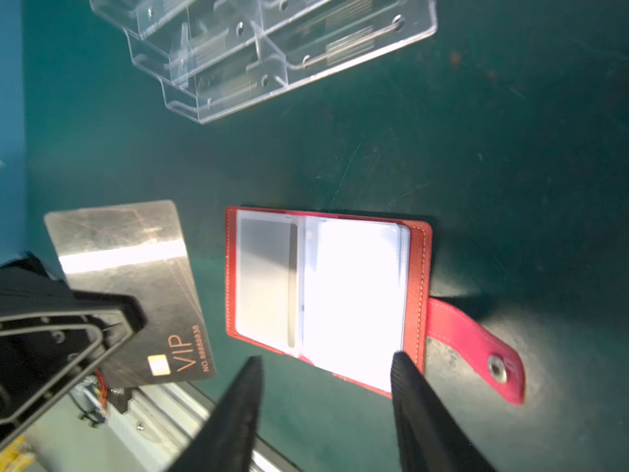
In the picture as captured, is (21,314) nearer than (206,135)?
Yes

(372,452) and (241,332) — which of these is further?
(241,332)

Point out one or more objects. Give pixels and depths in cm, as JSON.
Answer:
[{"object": "dark VIP card", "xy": [131, 262], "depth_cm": 12.3}, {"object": "grey card-shaped panel", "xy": [266, 281], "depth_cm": 20.5}]

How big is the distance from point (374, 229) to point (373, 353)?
0.239 ft

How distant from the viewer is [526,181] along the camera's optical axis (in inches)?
5.03

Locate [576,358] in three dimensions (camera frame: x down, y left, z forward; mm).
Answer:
(54, -124, 125)

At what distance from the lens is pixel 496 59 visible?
0.129m

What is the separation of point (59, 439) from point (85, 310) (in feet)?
1.927

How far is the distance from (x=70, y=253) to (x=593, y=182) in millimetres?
235

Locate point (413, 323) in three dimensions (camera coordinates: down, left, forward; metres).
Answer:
(0.047, -0.058, 0.155)

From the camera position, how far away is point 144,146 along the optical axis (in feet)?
0.935

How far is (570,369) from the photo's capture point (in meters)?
0.127

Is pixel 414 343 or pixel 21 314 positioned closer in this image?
pixel 21 314

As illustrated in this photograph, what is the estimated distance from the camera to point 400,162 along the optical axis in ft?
0.512

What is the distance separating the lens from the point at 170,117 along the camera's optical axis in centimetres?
25.9

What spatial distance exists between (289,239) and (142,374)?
111mm

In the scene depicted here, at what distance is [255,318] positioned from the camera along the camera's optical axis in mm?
213

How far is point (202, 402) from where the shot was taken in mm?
274
